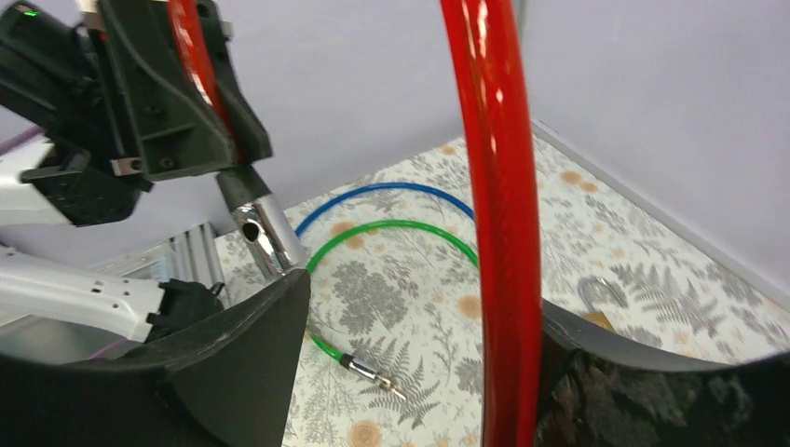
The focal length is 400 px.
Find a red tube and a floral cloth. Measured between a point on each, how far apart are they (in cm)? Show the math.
Red tube: pixel (478, 19), depth ≈ 6.2 cm
Floral cloth: pixel (396, 288), depth ≈ 65.1 cm
Difference across the image ≈ 13.1 cm
Depth difference = 65.1 - 6.2 = 58.9 cm
Distance = √(difference across the image² + depth difference²) = √(13.1² + 58.9²) = 60.3 cm
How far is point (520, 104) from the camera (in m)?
0.065
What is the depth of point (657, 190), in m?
0.700
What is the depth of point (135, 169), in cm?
23.7
